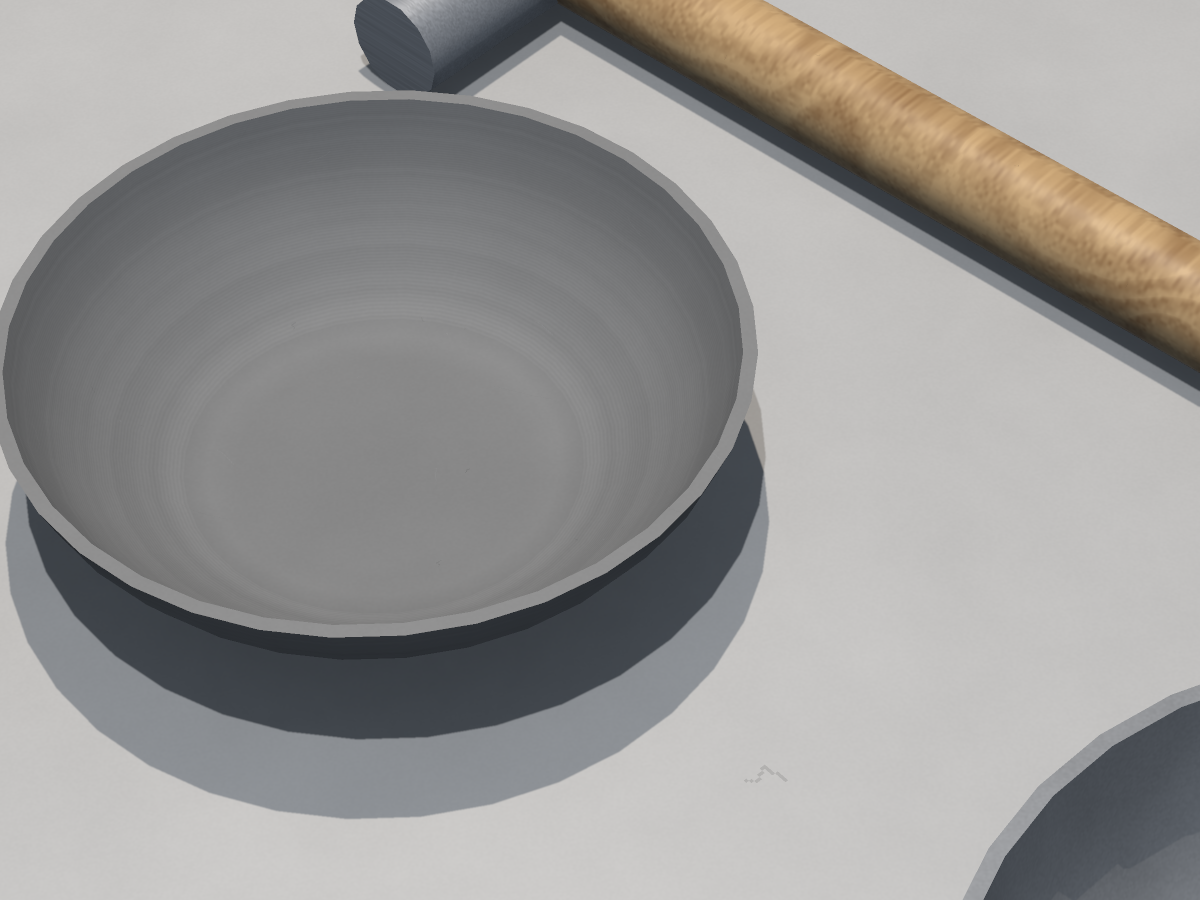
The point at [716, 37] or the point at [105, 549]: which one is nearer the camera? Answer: point at [105, 549]
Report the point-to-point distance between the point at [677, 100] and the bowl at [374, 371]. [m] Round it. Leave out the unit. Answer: 0.12
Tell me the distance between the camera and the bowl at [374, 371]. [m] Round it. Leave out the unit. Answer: 0.62
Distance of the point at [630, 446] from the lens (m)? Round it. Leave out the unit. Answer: 0.60
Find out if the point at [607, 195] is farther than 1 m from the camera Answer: no
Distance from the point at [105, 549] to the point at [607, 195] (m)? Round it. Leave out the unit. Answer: 0.14
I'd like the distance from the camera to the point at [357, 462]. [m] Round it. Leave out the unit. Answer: 0.61
